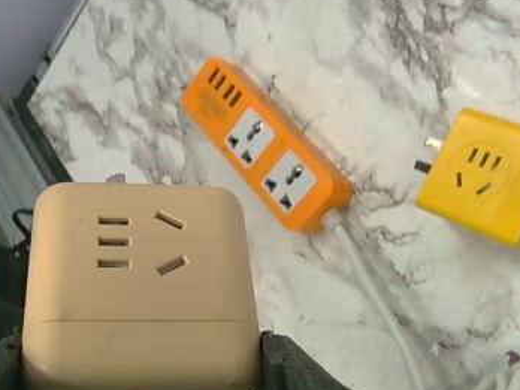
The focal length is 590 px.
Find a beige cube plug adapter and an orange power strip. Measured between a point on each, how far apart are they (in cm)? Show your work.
Beige cube plug adapter: pixel (142, 336), depth ≈ 13.1 cm
Orange power strip: pixel (289, 172), depth ≈ 41.8 cm
Difference in the image plane ≈ 12.1 cm
Depth difference = 41.8 - 13.1 = 28.7 cm
Total distance = sqrt(difference in the image plane^2 + depth difference^2) = sqrt(12.1^2 + 28.7^2) = 31.1 cm
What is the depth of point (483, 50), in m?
0.37
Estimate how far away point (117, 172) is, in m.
0.58
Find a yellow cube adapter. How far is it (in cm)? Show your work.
Location: (501, 177)
Edges: (473, 229), (516, 125)
Apparent span = sqrt((516 - 473)^2 + (229 - 125)^2) = 113 px
Actual span ≈ 5.8 cm
Depth = focal length * actual span / apparent span = 590 * 5.8 / 113 = 30.3 cm
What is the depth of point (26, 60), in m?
0.70
